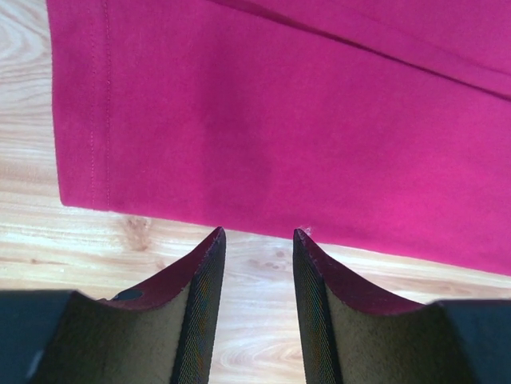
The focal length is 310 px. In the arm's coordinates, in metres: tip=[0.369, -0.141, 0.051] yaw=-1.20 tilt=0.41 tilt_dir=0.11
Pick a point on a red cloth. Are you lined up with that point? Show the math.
Red cloth: at (350, 120)
Where the gripper would land: (251, 199)
Offset right in the picture ≈ 0.053 m
Offset up in the picture ≈ 0.046 m
Picture right, in the arm's axes = (cos(yaw), sin(yaw)) = (cos(-1.20), sin(-1.20)) = (0.362, -0.932)
Picture up, in the arm's axes = (-sin(yaw), cos(yaw)) = (0.932, 0.362)
Move = offset right × picture right + offset up × picture up = 0.053 × (0.362, -0.932) + 0.046 × (0.932, 0.362) = (0.062, -0.033) m
New position = tip + move = (0.369, -0.141) + (0.062, -0.033) = (0.431, -0.174) m
Length of the move = √(0.062² + (-0.033)²) = 0.070 m
Lined up (within 0.02 m)? 0.070 ≥ 0.02, so no
